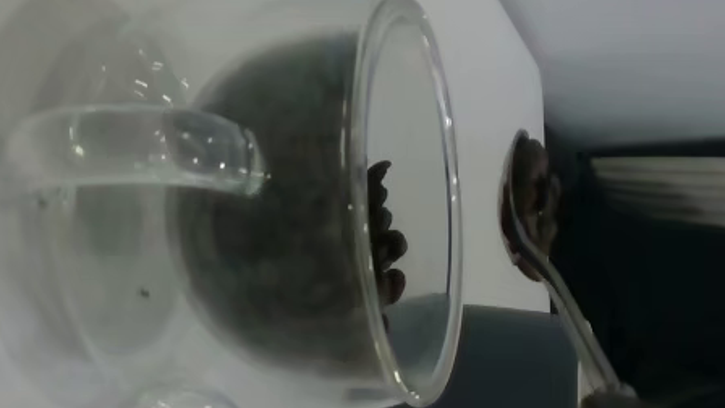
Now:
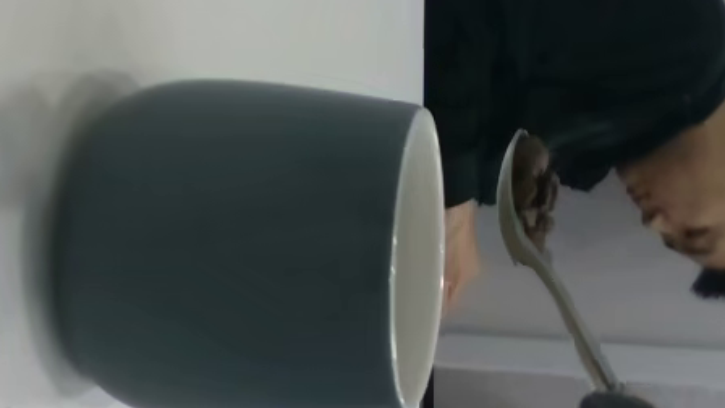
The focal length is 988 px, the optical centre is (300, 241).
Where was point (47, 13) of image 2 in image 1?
hidden
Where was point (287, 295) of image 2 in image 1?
out of view
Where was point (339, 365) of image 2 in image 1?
out of view
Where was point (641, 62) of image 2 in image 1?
out of view
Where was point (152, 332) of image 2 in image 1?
out of view
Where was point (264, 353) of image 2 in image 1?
out of view
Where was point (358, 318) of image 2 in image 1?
out of view
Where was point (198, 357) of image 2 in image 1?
out of view
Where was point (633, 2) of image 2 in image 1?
out of view
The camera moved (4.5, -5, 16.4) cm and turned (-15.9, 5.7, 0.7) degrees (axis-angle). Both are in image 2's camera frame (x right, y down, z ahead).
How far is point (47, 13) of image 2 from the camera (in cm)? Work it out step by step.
In image 1: hidden, so can't triangulate
Depth by eye ≈ 24.5 cm
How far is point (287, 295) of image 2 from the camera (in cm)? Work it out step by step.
In image 1: out of view, so can't triangulate
Depth by eye ≈ 22.6 cm
